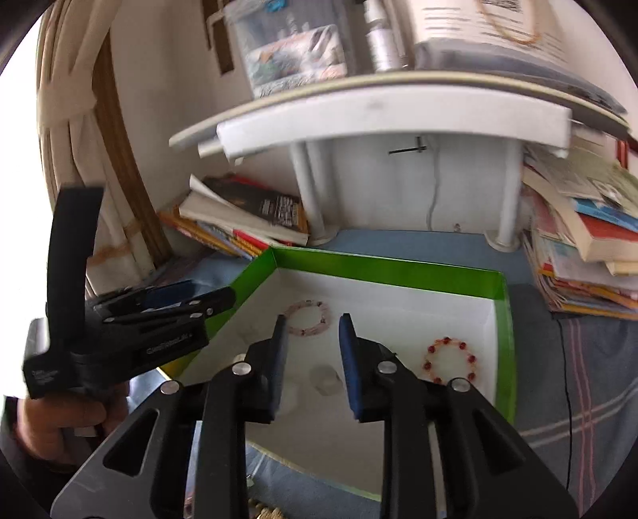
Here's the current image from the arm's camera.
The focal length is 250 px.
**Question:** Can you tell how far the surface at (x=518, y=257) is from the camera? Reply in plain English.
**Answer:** Depth: 28.9cm.

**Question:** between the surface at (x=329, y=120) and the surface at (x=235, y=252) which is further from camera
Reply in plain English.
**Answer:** It's the surface at (x=235, y=252).

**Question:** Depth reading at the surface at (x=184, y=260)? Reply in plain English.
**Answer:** 47.9cm.

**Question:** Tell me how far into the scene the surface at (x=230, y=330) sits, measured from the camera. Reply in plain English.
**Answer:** The depth is 25.9cm.

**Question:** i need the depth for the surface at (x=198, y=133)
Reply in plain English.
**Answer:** It's 18.5cm away.

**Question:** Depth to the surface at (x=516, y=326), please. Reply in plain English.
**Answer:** Roughly 19.8cm.

